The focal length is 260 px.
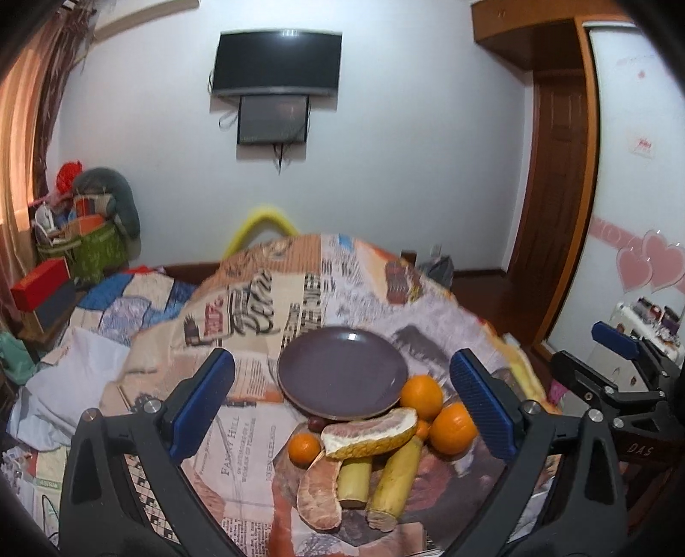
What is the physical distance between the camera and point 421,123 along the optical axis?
149.6cm

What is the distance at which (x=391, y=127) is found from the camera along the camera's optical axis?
1.47 meters

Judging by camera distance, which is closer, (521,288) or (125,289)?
(125,289)

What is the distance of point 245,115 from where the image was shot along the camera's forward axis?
117.5cm

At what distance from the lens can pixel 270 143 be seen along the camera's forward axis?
4.319ft

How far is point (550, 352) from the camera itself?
1098mm

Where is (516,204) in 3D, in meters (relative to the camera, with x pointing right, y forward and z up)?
(1.576, 1.963, 0.659)

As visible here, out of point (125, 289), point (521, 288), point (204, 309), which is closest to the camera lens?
point (204, 309)

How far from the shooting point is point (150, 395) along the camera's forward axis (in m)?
0.28

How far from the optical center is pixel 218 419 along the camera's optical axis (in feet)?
0.86

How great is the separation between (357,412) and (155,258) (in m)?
1.71

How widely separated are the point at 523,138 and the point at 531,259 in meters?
1.09

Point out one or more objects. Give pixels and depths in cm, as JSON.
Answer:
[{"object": "empty purple plate", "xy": [341, 372], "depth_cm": 38.1}, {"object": "TV", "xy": [278, 64], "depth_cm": 108.1}, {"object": "small tangerine", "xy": [303, 448], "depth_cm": 23.2}]

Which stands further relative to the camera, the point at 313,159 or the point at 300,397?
the point at 313,159

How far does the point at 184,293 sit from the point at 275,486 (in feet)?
2.90

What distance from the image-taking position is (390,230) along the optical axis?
1794 mm

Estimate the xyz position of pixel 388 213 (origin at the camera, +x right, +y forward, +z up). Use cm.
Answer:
(30.0, 172.8, 42.7)

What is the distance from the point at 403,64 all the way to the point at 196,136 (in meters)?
1.37
